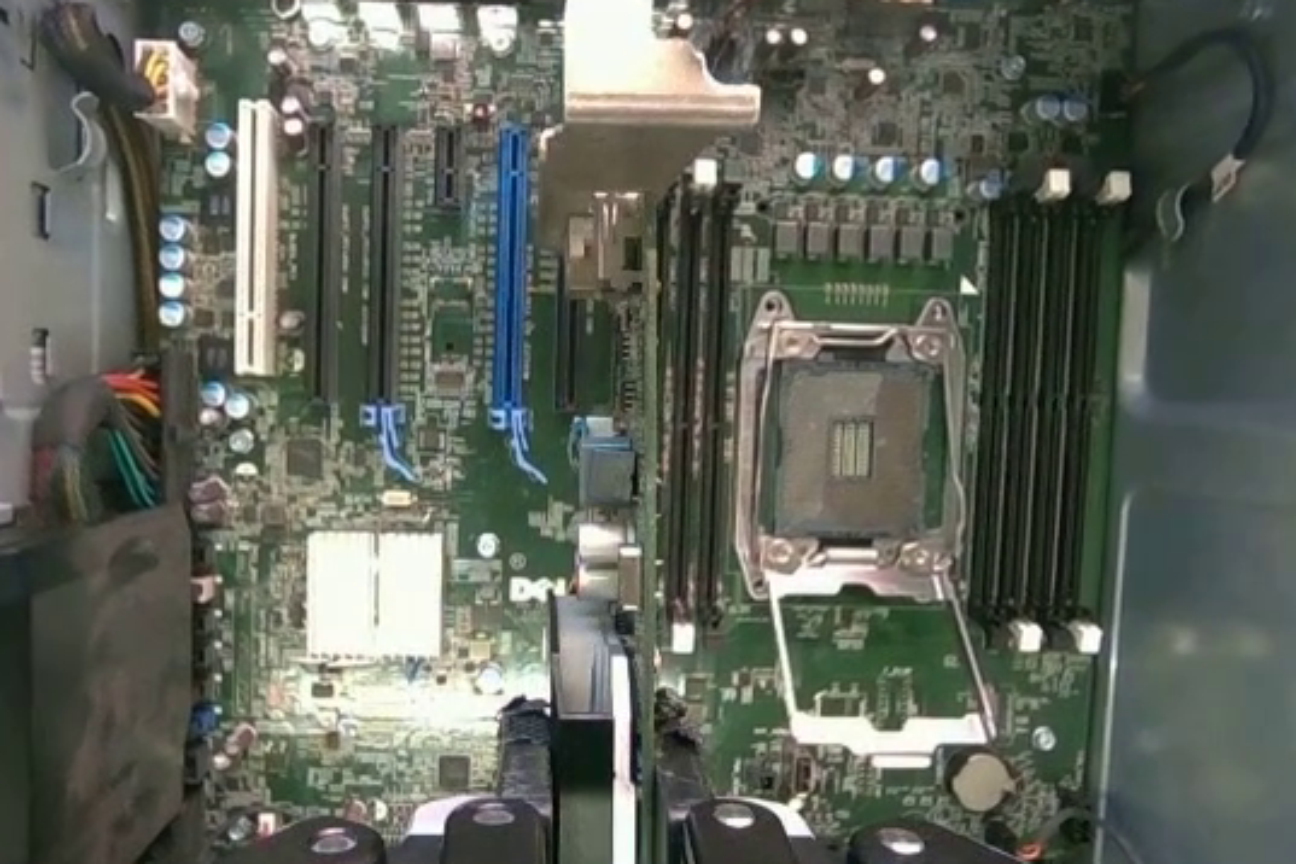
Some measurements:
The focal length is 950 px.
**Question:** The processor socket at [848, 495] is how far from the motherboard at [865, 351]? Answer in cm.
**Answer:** about 4.9 centimeters

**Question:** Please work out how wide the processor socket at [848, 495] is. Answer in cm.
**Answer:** about 7.5 centimeters

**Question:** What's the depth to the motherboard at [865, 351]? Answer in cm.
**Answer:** about 31.6 centimeters

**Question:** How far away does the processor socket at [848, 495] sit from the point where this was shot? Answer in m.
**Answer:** about 0.318 meters

